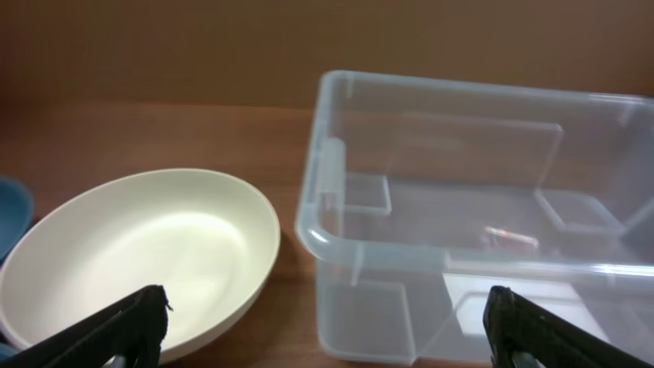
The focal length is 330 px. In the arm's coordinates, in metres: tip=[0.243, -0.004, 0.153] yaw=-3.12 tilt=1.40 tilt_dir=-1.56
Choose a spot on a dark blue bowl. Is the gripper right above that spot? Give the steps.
Dark blue bowl: at (16, 202)
Spot straight below the gripper: below the picture
Gap right in the picture ≈ -0.278 m
Gap up in the picture ≈ 0.180 m
Picture right, in the arm's axes = (cos(yaw), sin(yaw)) = (cos(-3.12), sin(-3.12)) = (-1.000, -0.022)
Picture up, in the arm's axes = (-sin(yaw), cos(yaw)) = (0.022, -1.000)
Move = gap right * picture right + gap up * picture up = -0.278 * (-1.000, -0.022) + 0.180 * (0.022, -1.000) = (0.282, -0.174) m
Target = tip + move = (0.243, -0.004) + (0.282, -0.174) = (0.525, -0.178) m
Distance to move = sqrt(0.282^2 + (-0.174)^2) = 0.331 m
Lined up (within 0.02 m)? 0.331 >= 0.02, so no
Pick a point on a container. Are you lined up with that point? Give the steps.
Container: at (477, 189)
Spot straight below the gripper: below the picture
Gap right in the picture ≈ 0.211 m
Gap up in the picture ≈ 0.294 m
Picture right, in the arm's axes = (cos(yaw), sin(yaw)) = (cos(-3.12), sin(-3.12)) = (-1.000, -0.022)
Picture up, in the arm's axes = (-sin(yaw), cos(yaw)) = (0.022, -1.000)
Move = gap right * picture right + gap up * picture up = 0.211 * (-1.000, -0.022) + 0.294 * (0.022, -1.000) = (-0.205, -0.299) m
Target = tip + move = (0.243, -0.004) + (-0.205, -0.299) = (0.038, -0.303) m
Distance to move = sqrt((-0.205)^2 + (-0.299)^2) = 0.363 m
Lined up (within 0.02 m)? 0.363 >= 0.02, so no
